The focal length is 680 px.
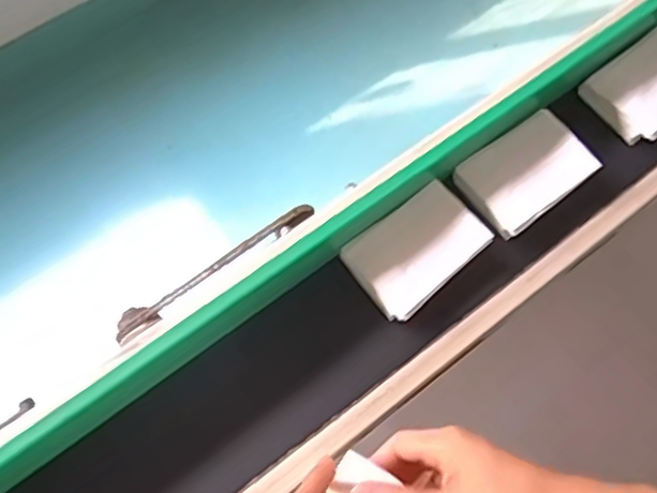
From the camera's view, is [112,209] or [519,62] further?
[112,209]

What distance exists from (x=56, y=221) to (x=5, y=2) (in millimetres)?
898

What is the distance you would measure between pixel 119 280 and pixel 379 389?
198.2 cm

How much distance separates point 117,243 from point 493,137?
76.01 inches

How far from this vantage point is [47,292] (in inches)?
88.60

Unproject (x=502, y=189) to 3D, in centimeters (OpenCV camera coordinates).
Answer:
(14.5, -4.8, 55.8)

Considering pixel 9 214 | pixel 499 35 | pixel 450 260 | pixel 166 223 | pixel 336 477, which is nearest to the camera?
pixel 336 477

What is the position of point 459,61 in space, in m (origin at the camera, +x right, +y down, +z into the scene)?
(0.363, -0.513, 1.859)

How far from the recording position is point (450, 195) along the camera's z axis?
0.549 metres

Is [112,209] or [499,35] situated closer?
[499,35]

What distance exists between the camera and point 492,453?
393 mm

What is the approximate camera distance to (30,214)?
211.0 cm

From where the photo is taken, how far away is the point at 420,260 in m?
0.533

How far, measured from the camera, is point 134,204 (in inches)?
89.41

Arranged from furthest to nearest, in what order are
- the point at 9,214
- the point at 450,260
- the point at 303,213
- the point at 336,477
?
the point at 9,214
the point at 303,213
the point at 450,260
the point at 336,477

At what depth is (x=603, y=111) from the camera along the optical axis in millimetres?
601

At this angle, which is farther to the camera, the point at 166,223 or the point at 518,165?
the point at 166,223

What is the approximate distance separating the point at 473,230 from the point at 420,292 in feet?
0.217

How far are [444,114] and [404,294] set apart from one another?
173.5cm

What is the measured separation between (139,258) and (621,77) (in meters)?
2.005

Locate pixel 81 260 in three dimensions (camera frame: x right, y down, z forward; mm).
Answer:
(-812, 48, 2281)

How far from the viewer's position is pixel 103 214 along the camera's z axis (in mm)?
2246

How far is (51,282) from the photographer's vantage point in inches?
88.45
